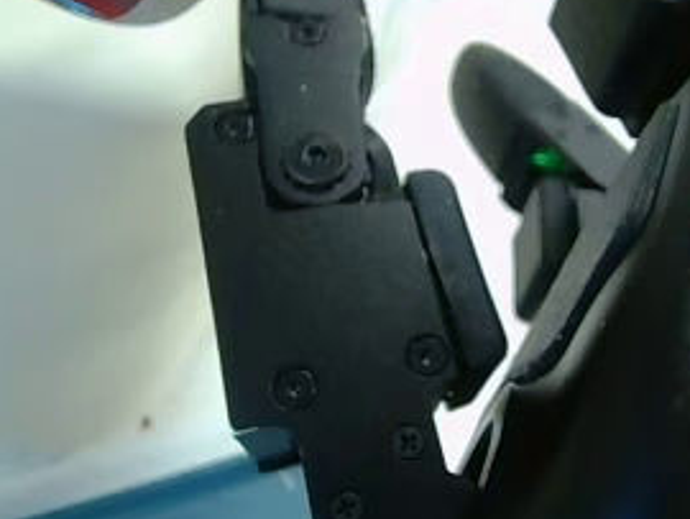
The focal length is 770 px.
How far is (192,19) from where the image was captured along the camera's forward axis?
0.474ft

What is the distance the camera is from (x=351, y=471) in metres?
0.07

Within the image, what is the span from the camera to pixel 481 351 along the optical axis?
3.00 inches

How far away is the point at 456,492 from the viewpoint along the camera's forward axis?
0.230 feet

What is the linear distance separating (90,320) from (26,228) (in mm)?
36

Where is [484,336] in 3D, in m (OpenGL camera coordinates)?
(0.014, -0.008, -0.077)

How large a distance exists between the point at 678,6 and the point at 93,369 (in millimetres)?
172

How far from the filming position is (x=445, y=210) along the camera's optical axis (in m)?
0.08

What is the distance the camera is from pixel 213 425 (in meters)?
0.28

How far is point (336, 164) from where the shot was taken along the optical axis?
0.273 feet

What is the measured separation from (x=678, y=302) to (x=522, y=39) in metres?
0.43

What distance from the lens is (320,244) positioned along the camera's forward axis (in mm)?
80

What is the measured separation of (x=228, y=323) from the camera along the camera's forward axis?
78 millimetres

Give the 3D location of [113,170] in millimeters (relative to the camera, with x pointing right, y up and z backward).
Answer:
(-41, 16, -148)

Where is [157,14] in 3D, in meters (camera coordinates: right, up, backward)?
(-0.033, 0.045, -0.147)
